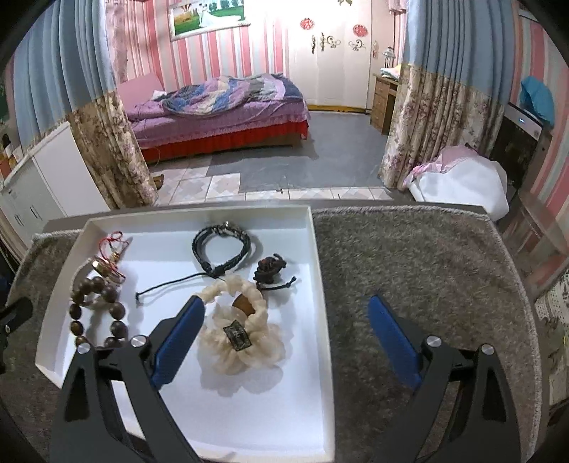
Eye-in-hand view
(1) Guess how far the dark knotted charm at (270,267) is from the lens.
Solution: 20.7 cm.
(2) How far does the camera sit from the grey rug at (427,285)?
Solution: Estimated at 20.5 cm.
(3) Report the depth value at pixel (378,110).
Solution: About 231.8 cm.
